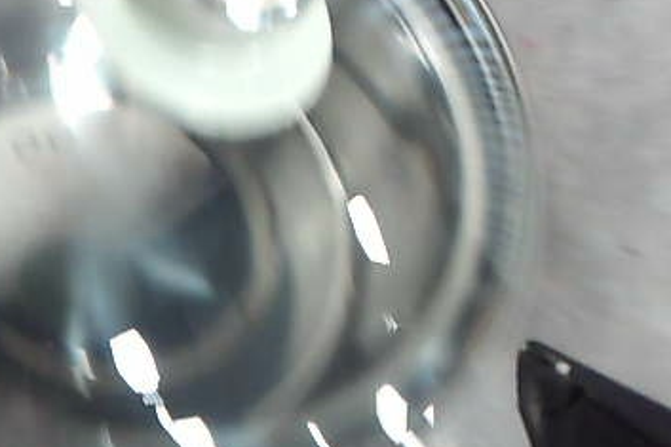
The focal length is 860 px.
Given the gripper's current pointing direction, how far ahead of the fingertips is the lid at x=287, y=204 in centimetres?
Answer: 23.0 centimeters
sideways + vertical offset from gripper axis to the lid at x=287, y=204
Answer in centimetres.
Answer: right by 2.4 centimeters; down by 5.9 centimeters
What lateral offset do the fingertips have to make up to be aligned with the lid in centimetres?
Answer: right by 2.4 centimeters
